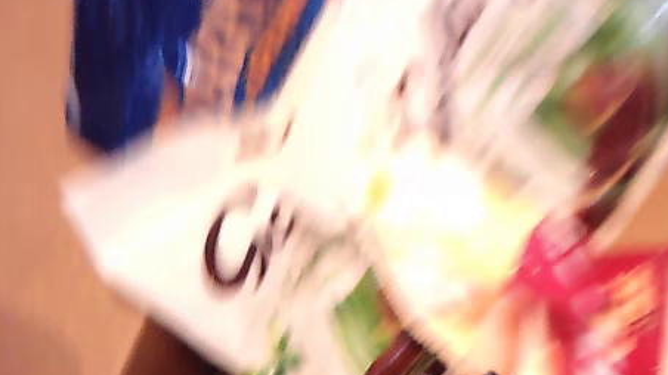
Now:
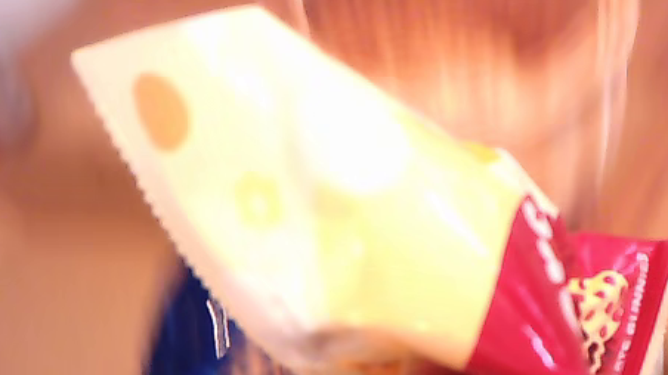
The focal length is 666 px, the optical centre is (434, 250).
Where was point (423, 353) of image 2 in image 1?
moved
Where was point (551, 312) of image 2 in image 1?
moved
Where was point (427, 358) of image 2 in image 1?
moved
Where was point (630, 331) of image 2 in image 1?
moved
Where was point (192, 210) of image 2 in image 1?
moved
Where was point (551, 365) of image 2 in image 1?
moved
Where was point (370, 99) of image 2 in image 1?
moved
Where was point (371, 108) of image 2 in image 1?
moved
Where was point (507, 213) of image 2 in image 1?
moved
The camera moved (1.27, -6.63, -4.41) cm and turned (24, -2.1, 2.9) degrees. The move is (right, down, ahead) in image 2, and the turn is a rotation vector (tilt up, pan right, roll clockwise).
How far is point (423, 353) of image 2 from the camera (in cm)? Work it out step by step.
In image 1: it moved, so can't triangulate
Depth ≈ 8.1 cm
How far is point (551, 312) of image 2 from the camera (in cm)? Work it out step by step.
In image 1: it moved, so can't triangulate
Depth ≈ 8.6 cm
